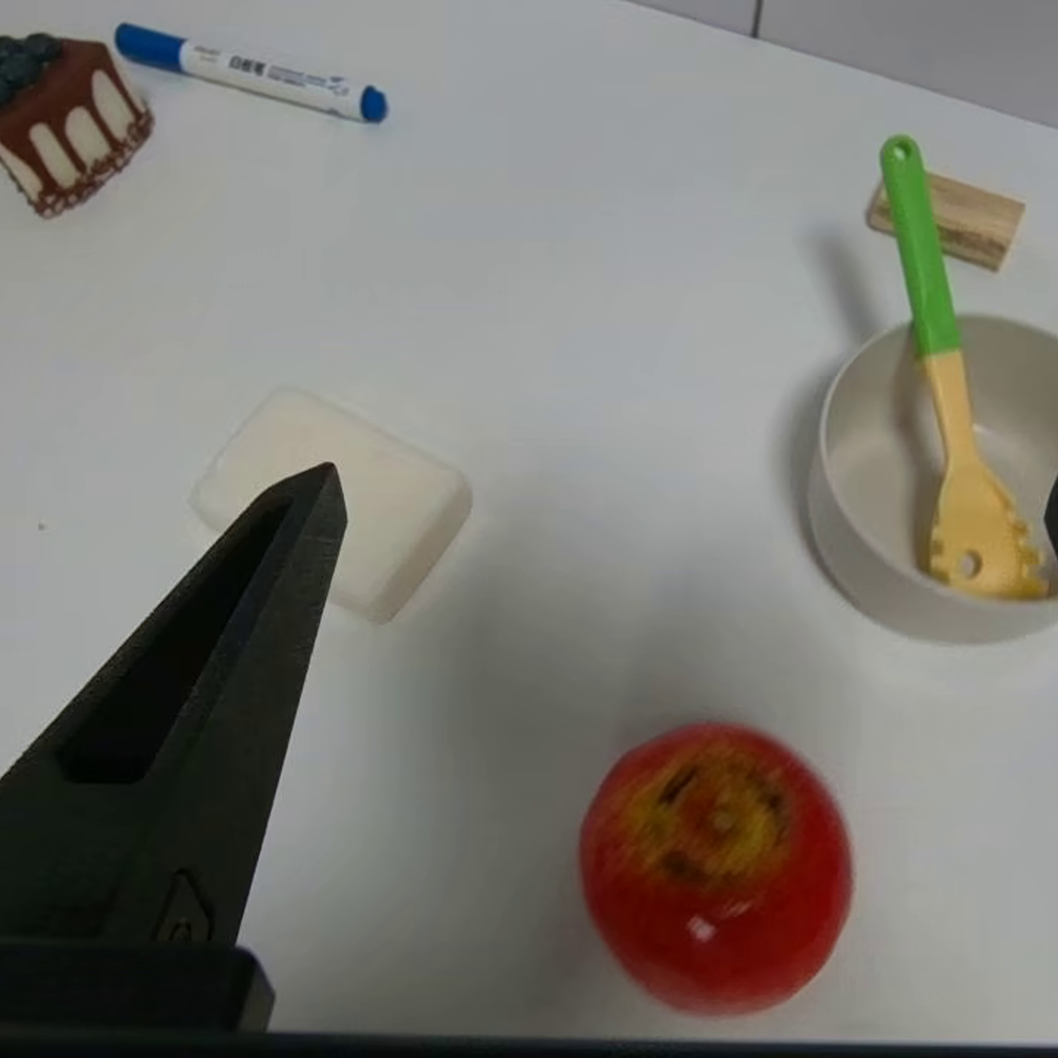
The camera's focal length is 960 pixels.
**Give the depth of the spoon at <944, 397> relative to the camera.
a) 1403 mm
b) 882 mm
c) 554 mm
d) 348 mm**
d) 348 mm

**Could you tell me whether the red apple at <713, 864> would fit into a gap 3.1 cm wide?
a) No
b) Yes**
a) No

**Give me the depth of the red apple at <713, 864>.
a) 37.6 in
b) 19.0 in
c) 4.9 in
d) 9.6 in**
d) 9.6 in

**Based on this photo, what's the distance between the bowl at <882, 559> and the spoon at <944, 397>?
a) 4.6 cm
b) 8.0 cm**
b) 8.0 cm

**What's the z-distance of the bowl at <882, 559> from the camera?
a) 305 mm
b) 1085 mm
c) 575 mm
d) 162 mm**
a) 305 mm

